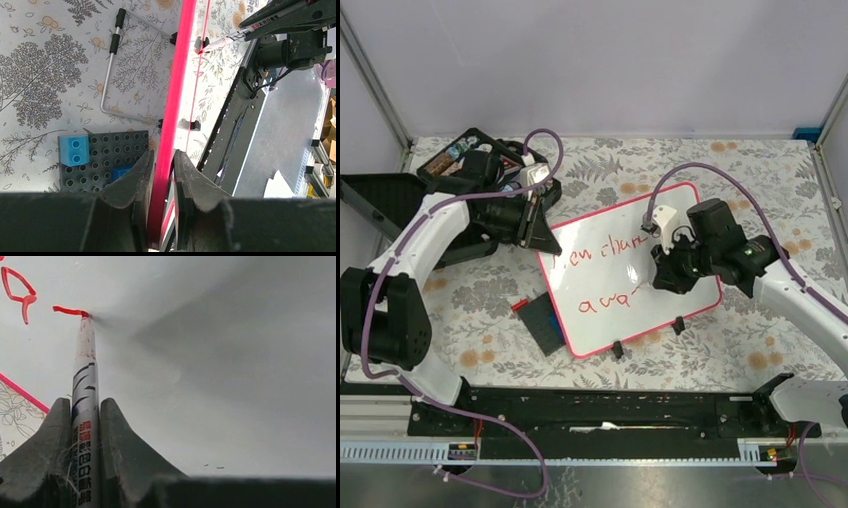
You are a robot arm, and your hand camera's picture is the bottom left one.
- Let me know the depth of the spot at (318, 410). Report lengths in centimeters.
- About 17.9 cm
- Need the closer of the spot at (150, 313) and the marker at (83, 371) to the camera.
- The marker at (83, 371)
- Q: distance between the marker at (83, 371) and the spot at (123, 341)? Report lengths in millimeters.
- About 48 mm
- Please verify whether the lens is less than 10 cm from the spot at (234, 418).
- No
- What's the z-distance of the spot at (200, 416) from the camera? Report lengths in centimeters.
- About 20.9 cm
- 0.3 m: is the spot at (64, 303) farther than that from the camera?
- No
